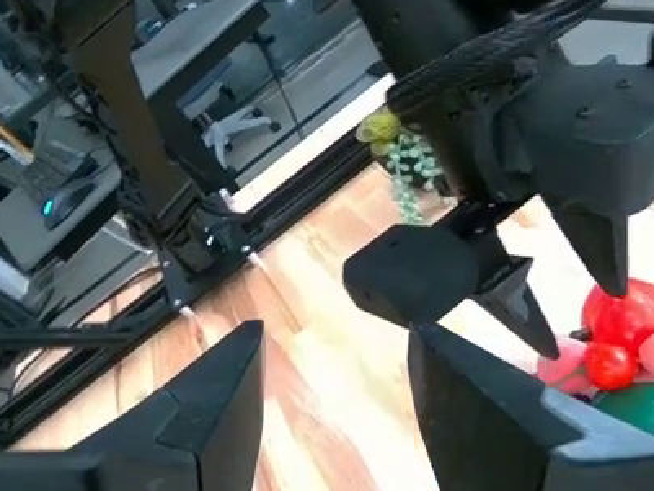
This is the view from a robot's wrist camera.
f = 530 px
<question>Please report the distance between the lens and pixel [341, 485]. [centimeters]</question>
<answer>38.9 cm.</answer>
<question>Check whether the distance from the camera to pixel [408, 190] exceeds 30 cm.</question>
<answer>Yep.</answer>
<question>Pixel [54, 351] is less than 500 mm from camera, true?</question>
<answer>Nope.</answer>
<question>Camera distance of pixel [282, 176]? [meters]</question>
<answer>0.788 m.</answer>
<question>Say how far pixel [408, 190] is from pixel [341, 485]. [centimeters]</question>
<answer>30.2 cm.</answer>
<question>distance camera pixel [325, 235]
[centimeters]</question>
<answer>62.7 cm.</answer>
